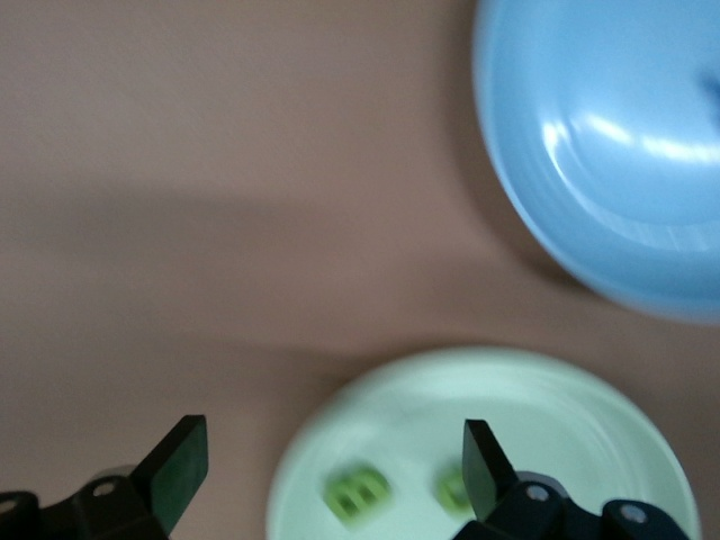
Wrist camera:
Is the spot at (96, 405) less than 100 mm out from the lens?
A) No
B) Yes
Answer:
A)
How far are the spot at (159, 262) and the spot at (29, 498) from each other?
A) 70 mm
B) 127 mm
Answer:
B)
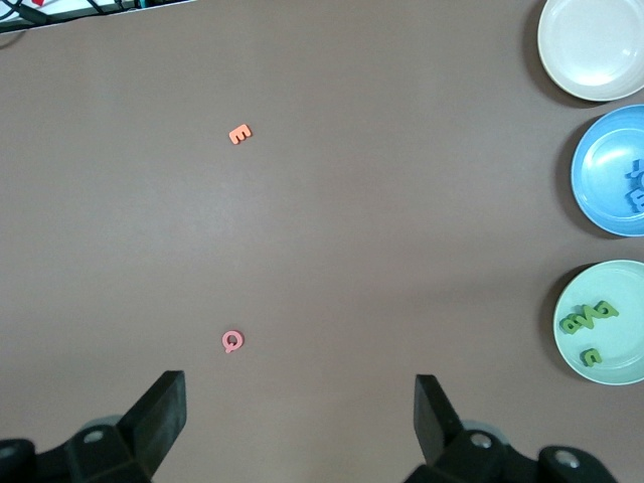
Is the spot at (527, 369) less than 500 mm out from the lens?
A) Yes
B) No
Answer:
B)
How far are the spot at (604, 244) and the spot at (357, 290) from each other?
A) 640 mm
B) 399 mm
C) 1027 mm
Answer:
B)
